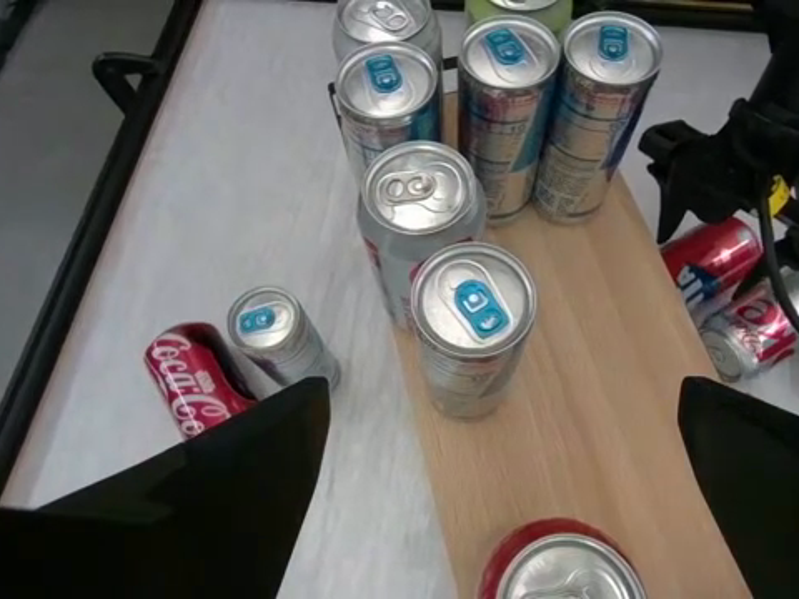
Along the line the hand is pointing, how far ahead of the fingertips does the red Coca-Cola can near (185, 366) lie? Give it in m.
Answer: Approximately 0.292 meters
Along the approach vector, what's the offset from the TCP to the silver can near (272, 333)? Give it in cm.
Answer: Approximately 24.7 centimeters
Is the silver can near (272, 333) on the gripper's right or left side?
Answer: Left
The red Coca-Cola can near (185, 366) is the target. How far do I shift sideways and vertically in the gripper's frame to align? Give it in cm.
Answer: Left 22.4 centimeters, down 13.9 centimeters
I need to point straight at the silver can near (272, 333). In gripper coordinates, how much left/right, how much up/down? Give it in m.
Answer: Left 0.134 meters, down 0.091 meters
